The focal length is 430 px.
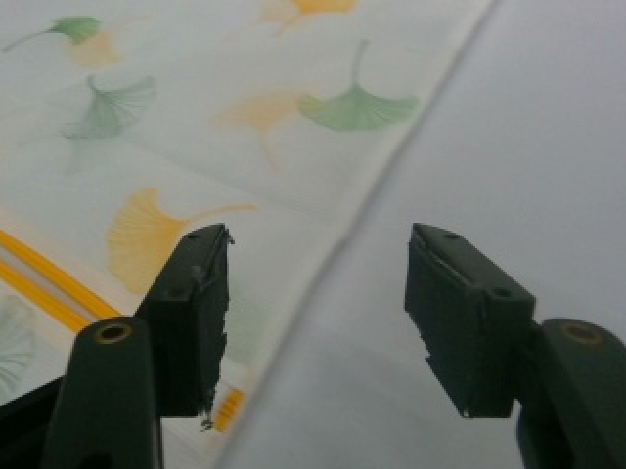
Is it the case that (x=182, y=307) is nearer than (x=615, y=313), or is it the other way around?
(x=182, y=307)

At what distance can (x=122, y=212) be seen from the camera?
0.180m

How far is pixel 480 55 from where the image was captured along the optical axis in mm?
222

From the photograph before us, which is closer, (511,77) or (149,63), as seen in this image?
(511,77)

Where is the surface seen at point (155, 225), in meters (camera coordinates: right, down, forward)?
(-0.066, -0.004, 0.174)

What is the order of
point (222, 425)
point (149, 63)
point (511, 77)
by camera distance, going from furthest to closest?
point (149, 63) → point (511, 77) → point (222, 425)

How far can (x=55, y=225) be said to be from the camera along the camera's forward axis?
7.02 inches

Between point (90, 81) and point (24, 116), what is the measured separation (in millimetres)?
42

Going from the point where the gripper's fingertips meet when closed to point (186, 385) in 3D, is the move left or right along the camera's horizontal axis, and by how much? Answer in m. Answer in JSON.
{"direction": "left", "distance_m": 0.023}

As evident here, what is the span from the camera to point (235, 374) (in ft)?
0.451

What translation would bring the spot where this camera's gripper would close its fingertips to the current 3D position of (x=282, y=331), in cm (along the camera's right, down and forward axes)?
(-1.1, 2.7, 3.3)

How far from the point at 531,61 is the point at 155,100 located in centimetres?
19.2

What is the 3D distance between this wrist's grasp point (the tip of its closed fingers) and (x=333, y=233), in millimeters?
55

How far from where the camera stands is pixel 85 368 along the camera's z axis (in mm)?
59

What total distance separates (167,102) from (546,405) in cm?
21.4

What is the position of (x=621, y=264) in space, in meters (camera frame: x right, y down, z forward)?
(0.105, 0.010, 0.152)

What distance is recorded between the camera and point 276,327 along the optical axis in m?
0.146

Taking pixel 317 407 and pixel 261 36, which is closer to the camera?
pixel 317 407

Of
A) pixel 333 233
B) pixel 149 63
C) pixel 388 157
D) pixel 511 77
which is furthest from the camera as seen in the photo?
pixel 149 63

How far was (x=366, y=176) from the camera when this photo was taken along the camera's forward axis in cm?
18.2

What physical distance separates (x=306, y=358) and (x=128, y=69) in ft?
0.663

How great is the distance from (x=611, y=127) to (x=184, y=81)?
0.205 metres

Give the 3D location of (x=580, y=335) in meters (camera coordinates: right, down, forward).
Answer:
(0.042, 0.016, 0.069)

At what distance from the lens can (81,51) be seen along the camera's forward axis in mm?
257

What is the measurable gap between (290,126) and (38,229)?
0.404 feet

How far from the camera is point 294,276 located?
157 millimetres

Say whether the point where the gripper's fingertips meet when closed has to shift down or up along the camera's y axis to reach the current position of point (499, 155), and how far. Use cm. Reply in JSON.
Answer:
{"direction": "up", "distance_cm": 4.0}
